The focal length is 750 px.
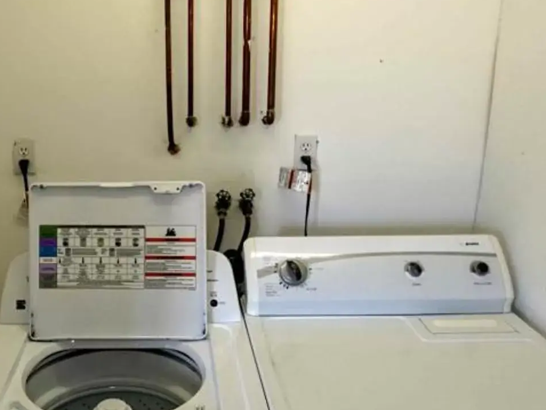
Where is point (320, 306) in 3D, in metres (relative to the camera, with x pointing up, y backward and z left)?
(-0.27, -1.97, -0.11)

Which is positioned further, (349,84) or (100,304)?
(349,84)

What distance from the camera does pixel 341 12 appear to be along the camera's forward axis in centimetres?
216

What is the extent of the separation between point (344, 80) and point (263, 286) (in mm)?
641

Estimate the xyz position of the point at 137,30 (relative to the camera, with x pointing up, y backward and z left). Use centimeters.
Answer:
(47, -209, 38)

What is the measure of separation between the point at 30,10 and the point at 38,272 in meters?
0.73

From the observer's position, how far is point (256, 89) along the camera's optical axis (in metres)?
2.16

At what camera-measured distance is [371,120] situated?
224 centimetres

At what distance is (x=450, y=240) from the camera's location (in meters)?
2.09

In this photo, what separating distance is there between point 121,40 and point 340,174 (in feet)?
2.39

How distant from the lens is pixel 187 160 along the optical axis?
7.21ft

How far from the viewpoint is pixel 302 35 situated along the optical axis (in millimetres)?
2156

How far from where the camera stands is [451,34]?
2.21m

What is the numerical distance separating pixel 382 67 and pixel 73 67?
861 millimetres

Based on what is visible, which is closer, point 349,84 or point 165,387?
point 165,387

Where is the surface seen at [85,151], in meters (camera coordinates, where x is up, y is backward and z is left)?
(0.15, -2.15, 0.55)

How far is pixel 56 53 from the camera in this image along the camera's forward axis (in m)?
2.08

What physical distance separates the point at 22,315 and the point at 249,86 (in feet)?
2.87

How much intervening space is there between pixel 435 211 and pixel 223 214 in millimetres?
633

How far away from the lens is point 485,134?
227cm
